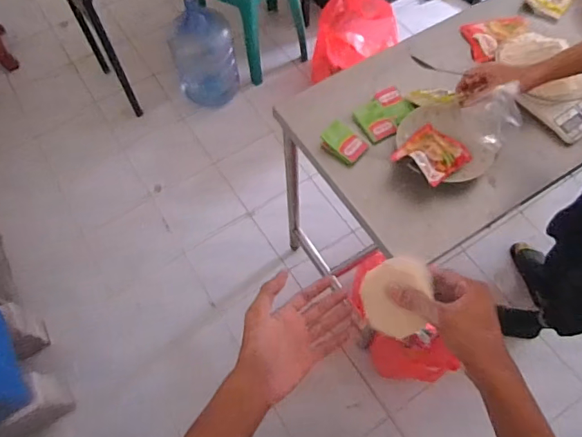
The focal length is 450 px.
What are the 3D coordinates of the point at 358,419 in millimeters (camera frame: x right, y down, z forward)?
(220, 652, 1466)

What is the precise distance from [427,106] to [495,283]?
102.6cm

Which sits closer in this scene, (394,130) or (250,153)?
(394,130)

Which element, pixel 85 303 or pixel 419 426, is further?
pixel 85 303

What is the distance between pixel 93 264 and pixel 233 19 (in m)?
1.153

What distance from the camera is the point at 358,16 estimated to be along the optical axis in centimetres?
190.6

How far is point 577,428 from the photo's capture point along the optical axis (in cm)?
149.9

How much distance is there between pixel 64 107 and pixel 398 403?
73.77 inches

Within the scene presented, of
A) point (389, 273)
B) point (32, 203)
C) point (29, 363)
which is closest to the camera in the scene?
point (389, 273)

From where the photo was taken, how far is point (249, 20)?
6.323 ft

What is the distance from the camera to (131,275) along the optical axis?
1680 millimetres

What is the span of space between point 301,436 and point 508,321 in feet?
2.794

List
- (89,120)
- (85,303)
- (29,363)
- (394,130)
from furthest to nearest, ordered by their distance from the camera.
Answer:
(89,120) > (85,303) > (29,363) > (394,130)

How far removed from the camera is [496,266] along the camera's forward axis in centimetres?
175.6

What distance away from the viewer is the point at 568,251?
1244 mm

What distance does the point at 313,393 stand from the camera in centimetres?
147.9

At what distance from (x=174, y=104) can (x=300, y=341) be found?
1.720 meters

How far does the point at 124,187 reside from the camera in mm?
1894

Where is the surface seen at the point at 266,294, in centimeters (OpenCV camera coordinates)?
(-2.7, 8.2, 49.2)

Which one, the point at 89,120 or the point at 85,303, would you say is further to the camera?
the point at 89,120

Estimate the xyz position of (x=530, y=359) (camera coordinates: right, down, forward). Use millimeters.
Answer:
(850, 500, 1607)

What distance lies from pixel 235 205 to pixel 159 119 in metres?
0.567

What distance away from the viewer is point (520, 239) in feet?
5.629
